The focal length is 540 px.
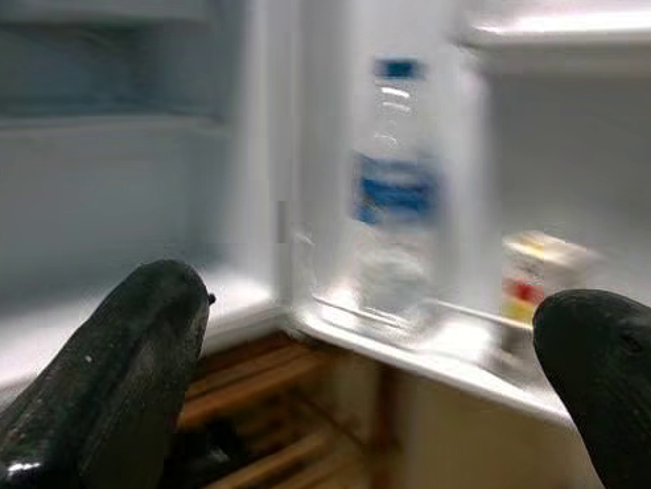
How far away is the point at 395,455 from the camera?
0.684 meters

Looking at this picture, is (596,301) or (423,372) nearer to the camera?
(596,301)

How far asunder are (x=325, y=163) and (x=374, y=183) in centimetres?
6.6

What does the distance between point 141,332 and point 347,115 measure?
0.413 meters

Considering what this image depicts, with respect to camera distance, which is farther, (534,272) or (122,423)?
(534,272)

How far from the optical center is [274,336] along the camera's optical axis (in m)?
0.588

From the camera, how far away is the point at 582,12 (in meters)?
0.352

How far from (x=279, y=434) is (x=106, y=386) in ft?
2.127

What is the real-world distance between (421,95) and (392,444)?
47.3 cm

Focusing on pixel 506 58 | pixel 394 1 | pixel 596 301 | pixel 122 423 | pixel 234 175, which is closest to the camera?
pixel 122 423

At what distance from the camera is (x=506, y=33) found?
1.093 ft

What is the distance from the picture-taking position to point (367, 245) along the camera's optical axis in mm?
426

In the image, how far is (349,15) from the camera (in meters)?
0.443

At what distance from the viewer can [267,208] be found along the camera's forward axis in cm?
58.0

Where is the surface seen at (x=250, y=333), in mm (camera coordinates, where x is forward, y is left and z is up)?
(563, 80, -94)

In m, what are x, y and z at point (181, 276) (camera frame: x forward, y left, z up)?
(0.089, 0.024, -0.005)

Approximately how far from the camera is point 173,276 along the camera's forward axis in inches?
3.45

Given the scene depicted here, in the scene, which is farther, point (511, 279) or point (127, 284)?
point (511, 279)

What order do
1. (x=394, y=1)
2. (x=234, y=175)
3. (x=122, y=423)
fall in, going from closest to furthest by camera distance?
(x=122, y=423), (x=394, y=1), (x=234, y=175)

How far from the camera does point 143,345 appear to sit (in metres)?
0.071

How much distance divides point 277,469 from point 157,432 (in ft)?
2.031

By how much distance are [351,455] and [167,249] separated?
362mm

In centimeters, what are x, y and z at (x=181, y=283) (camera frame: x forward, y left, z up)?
(8.8, 2.4, -0.6)
